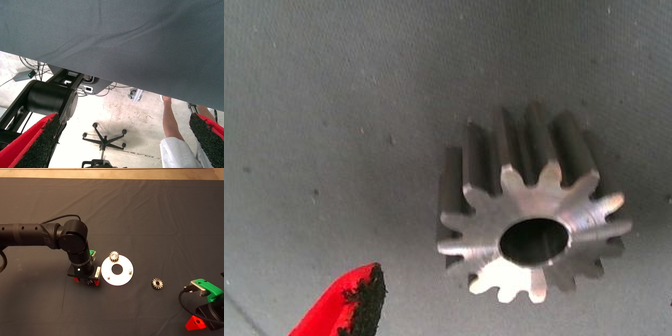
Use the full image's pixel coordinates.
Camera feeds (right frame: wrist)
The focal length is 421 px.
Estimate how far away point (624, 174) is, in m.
0.11
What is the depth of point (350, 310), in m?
0.08
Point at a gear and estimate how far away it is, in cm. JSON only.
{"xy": [530, 212], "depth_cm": 8.4}
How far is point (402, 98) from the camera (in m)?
0.09
